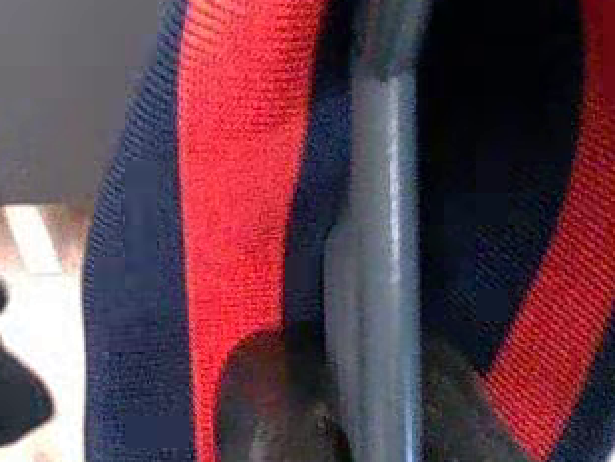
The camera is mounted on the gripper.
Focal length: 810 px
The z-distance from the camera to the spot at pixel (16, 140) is 80.2 centimetres.
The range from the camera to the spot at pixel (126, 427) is 10.2 centimetres.
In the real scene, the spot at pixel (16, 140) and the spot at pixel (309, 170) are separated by 77.8 centimetres, point to point.
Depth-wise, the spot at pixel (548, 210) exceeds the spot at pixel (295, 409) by 2.6 centimetres.
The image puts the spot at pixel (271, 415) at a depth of 6.8 centimetres.
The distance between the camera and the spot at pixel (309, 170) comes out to 8.7 centimetres.
